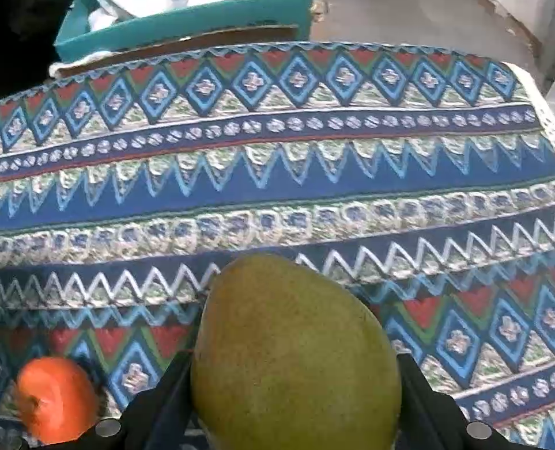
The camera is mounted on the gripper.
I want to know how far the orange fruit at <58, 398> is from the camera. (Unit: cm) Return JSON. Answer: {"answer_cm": 12.8}
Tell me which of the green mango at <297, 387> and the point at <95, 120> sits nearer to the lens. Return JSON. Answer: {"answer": "green mango at <297, 387>"}
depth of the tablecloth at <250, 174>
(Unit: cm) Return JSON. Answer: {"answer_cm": 23.5}
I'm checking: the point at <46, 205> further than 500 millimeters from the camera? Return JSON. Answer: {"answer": false}
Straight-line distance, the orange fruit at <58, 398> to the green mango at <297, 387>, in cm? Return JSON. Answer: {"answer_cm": 12.7}
